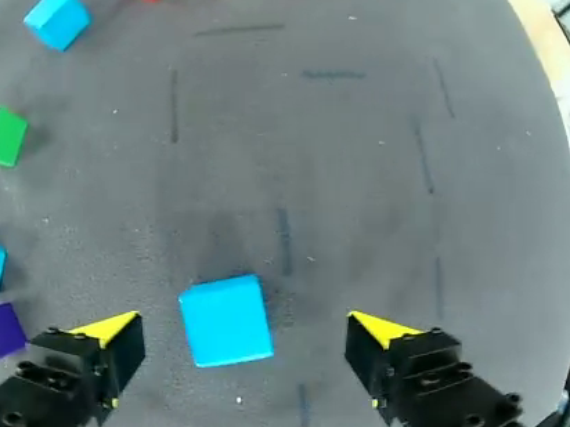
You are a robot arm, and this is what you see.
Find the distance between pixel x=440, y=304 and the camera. Estimated at 13.9cm.
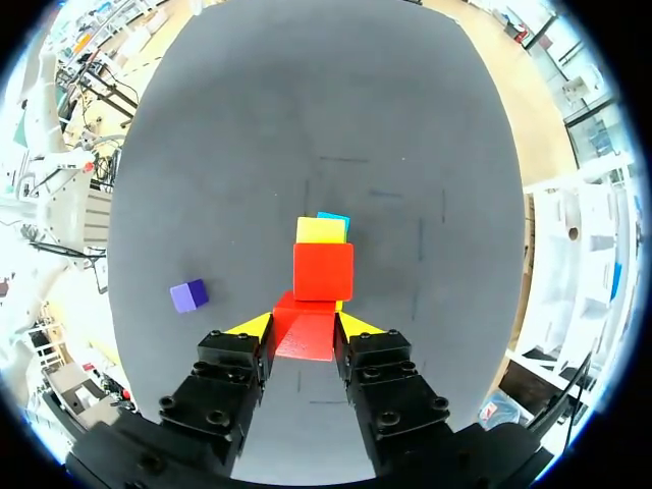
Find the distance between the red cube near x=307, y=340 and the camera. Estimated at 9.2cm.
